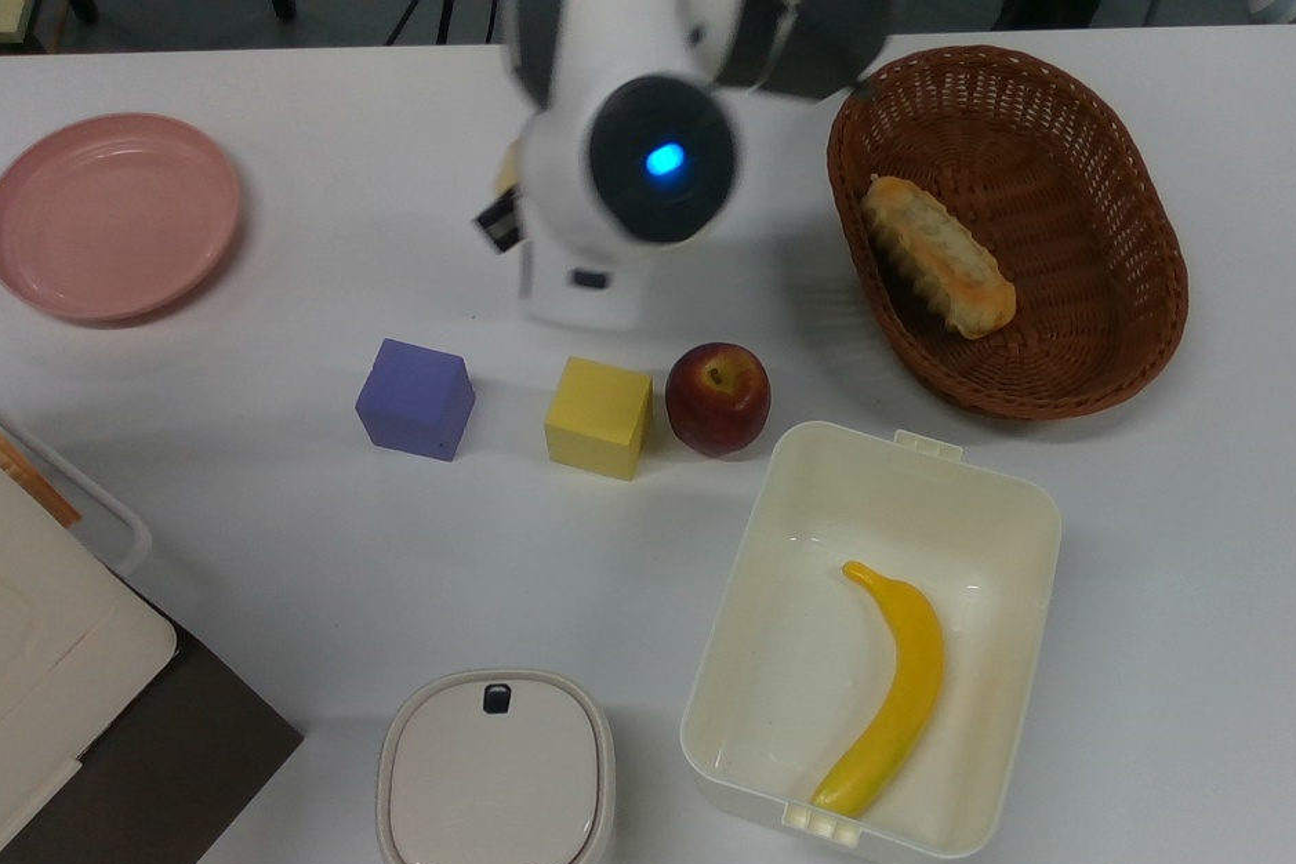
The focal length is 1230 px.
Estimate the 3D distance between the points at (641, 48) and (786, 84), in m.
0.103
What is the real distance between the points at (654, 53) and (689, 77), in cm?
1.8
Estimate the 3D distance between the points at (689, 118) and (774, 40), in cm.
7.7
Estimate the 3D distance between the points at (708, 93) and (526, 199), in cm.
15.1
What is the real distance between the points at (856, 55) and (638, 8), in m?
0.114
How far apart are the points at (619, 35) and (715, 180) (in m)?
0.071
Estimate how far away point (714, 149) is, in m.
0.525
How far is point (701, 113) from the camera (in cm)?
51.8
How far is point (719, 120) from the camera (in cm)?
52.2
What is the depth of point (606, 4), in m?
0.520
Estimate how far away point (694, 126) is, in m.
0.518
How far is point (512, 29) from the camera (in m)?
0.553
